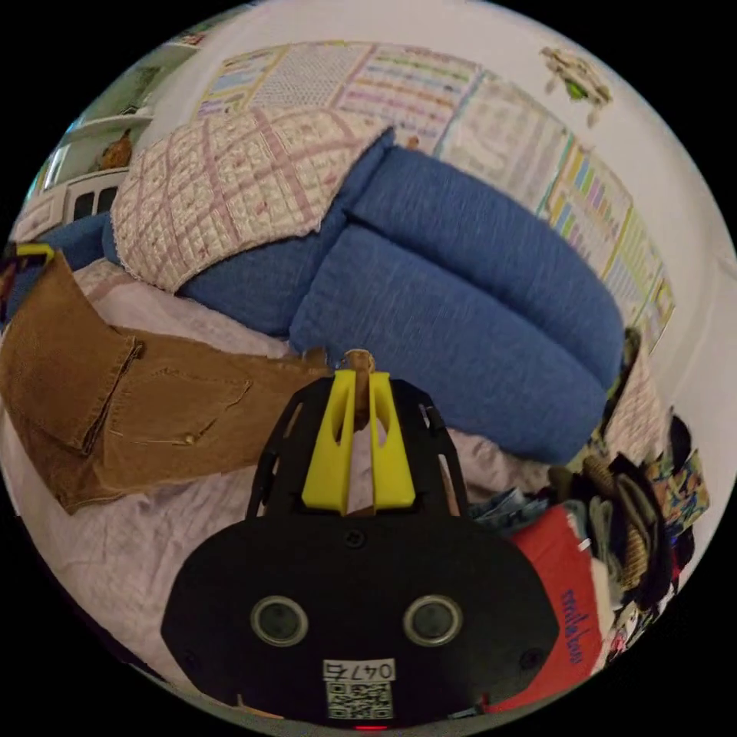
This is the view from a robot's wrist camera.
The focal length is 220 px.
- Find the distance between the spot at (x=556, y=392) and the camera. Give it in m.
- From the lens, the spot at (x=556, y=392) is about 0.740 m away.
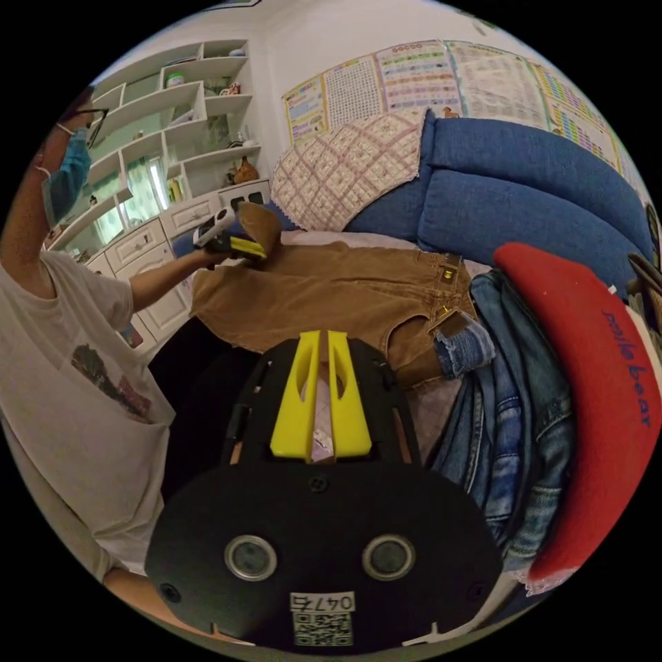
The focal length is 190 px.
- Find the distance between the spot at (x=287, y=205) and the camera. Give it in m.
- From the lens, the spot at (x=287, y=205) is about 1.699 m away.
